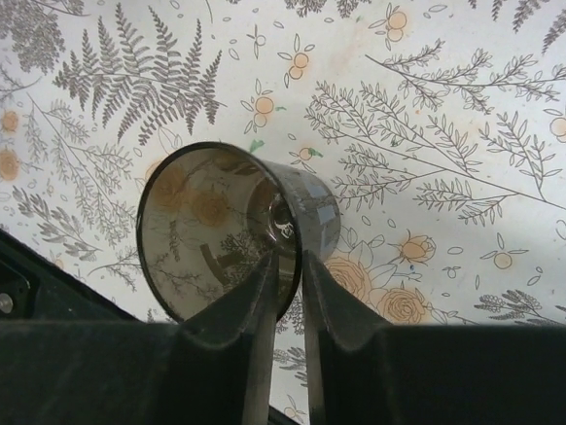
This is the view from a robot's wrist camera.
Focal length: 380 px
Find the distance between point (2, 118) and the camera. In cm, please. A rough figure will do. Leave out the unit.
35

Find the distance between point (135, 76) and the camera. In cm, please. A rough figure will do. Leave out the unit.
29

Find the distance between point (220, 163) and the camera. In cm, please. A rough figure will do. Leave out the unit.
18

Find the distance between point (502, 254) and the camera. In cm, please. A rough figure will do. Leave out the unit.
21

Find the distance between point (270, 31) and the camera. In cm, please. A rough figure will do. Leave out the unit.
25

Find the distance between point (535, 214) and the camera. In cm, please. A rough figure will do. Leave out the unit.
20

